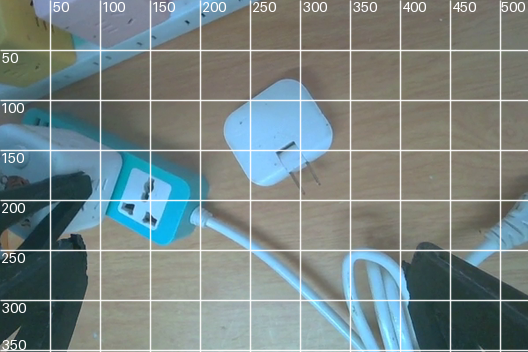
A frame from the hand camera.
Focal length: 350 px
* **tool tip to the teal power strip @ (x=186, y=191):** 14.1 cm.
